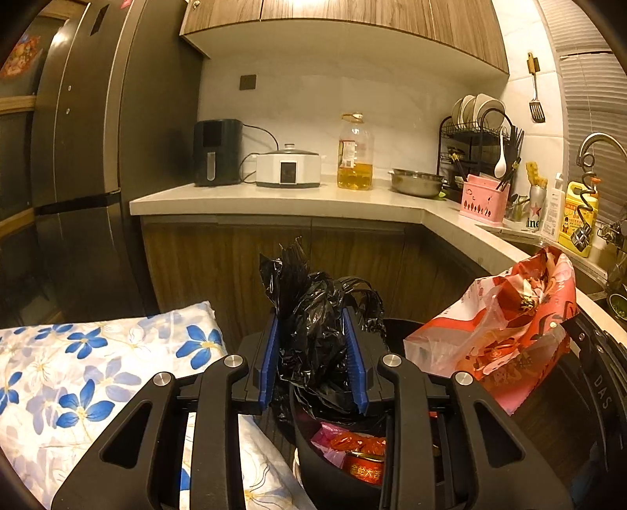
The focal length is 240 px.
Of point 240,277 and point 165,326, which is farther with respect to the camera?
point 240,277

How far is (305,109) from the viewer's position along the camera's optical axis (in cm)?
105.1

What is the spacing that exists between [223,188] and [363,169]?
1.882 feet

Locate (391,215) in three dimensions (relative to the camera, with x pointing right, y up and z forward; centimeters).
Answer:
(23.3, 12.1, 67.9)

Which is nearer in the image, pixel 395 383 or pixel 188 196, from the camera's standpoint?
pixel 395 383

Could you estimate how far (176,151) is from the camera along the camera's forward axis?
0.912 m

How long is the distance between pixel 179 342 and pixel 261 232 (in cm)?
44.3

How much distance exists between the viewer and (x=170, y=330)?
14.17 inches

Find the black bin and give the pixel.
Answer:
(333, 467)

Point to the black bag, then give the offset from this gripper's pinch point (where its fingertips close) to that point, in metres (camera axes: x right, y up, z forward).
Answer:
[314,314], offset (0.001, 0.008, -0.021)

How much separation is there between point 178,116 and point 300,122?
60.3 centimetres

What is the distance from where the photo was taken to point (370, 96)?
1.017 meters

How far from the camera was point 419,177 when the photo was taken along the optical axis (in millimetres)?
942

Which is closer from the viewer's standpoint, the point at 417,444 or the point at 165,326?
the point at 417,444

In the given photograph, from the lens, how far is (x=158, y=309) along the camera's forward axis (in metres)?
0.848

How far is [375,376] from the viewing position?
0.070 metres

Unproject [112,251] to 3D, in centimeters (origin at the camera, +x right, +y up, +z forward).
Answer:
(-66.0, 1.9, 60.3)

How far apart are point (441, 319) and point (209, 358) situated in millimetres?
316

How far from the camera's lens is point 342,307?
0.111 meters
